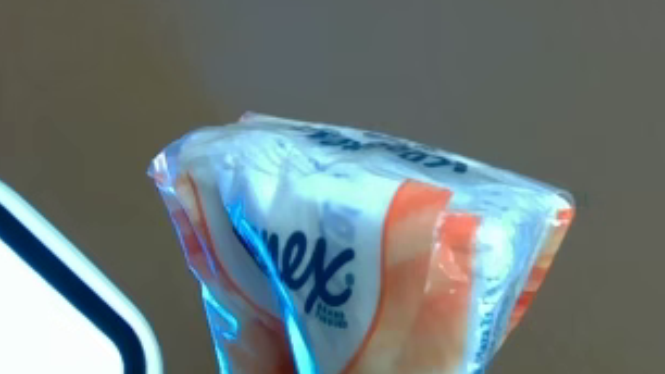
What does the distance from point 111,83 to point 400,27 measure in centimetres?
9.0

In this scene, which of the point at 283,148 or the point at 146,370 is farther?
the point at 146,370

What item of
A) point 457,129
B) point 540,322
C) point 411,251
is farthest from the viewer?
point 540,322

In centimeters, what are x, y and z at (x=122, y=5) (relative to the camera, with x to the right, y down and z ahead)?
(-6.0, -5.3, 20.9)

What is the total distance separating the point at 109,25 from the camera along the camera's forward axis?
0.212 m

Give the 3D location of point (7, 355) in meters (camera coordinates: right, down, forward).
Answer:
(-0.073, 0.038, 0.168)

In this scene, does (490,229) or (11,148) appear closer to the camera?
(490,229)

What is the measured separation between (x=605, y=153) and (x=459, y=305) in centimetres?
16.1

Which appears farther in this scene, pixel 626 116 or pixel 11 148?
pixel 11 148

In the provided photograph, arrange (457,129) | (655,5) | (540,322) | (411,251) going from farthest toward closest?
(540,322) > (457,129) > (655,5) > (411,251)

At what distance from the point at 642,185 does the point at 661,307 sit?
0.048 m

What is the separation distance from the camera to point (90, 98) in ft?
0.733

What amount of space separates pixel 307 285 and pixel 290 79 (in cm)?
14.9

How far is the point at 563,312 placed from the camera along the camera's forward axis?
239 mm

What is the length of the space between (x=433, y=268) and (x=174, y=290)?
0.200 m

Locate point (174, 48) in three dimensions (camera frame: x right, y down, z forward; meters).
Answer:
(-0.046, -0.041, 0.213)

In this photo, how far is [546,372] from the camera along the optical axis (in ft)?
0.825

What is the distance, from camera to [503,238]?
0.070m

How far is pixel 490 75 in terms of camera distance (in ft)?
0.670

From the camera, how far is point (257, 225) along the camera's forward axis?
0.239 feet

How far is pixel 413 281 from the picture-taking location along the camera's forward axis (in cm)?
6.7

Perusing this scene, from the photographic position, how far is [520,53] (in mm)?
200
